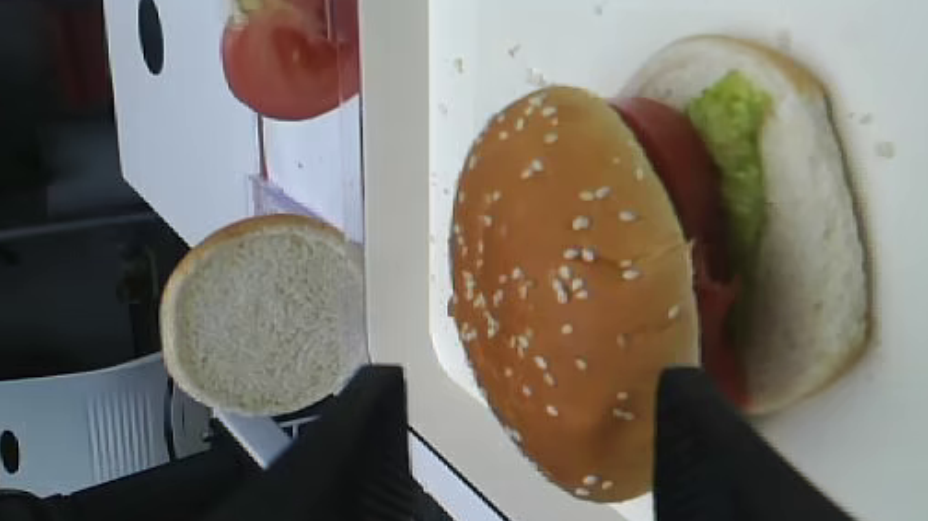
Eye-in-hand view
Prompt: Quick one: is the pale bottom bun leftward of the tool tip? Reply YES or NO.
Response: NO

Prompt: Give me the depth of the pale bottom bun. Reply in plain English.
Response: Looking through the camera, the pale bottom bun is about 18.9 centimetres away.

